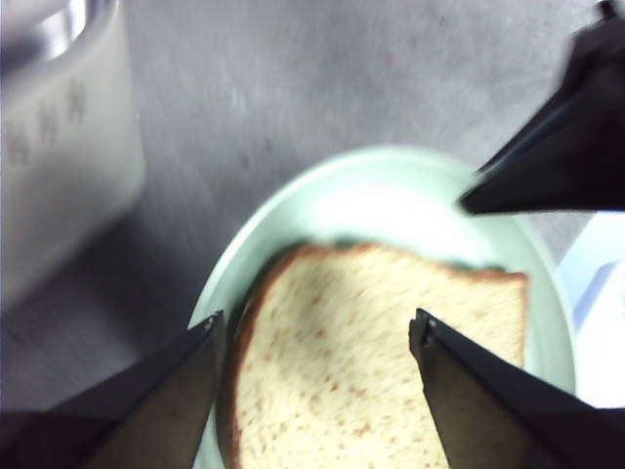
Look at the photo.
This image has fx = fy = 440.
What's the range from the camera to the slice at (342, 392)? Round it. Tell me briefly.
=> The distance between the lens and the slice at (342, 392) is 20 cm.
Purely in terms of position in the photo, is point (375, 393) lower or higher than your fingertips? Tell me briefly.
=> Point (375, 393) is lower in the photo.
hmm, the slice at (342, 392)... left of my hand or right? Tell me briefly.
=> For alignment with the slice at (342, 392), the direction of travel is right.
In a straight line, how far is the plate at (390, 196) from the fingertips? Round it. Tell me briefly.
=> Distance from the claw tips to the plate at (390, 196) is estimated at 12 cm.
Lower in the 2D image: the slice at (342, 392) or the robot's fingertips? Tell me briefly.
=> In the 2D image, the slice at (342, 392) appears lower than the robot's fingertips.
